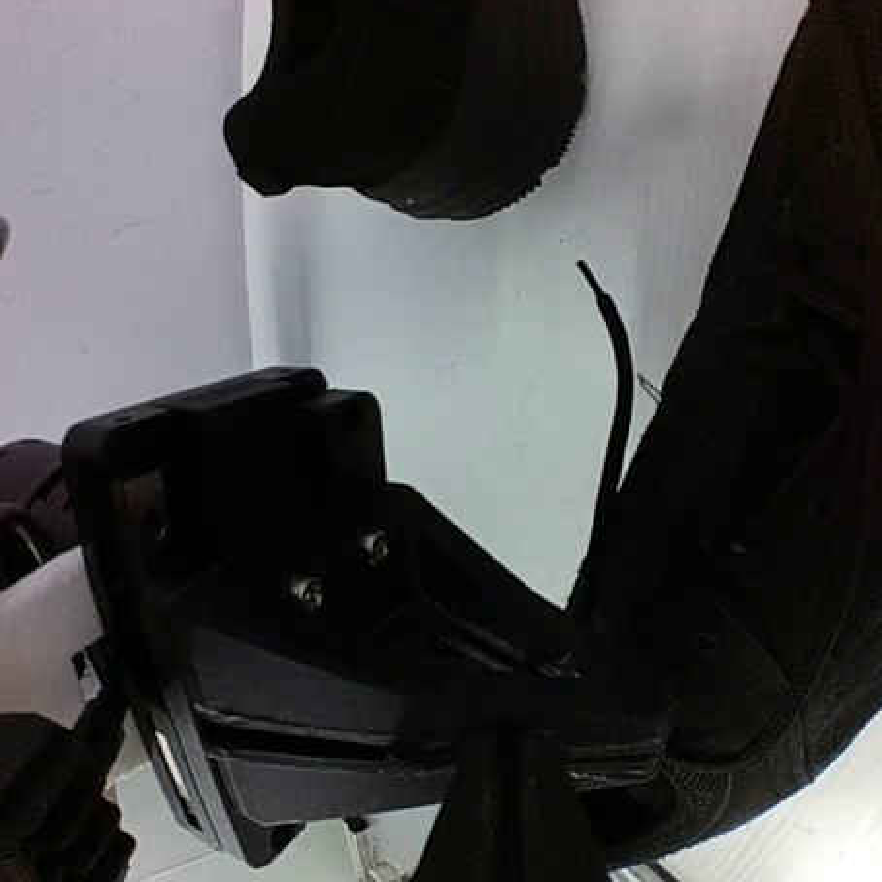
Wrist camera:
<question>How far left/right must the TCP travel to sit in line with the shoe seen at (422, 80)?</question>
<answer>1.2 in to the left</answer>
<question>by how far is the shoe seen at (422, 80) above or below the gripper axis in the wrist cam image</question>
<answer>3.8 in up</answer>
<question>How far ahead, along the approach direction, is the shoe seen at (422, 80) from the gripper fingers?</question>
<answer>6.1 in</answer>
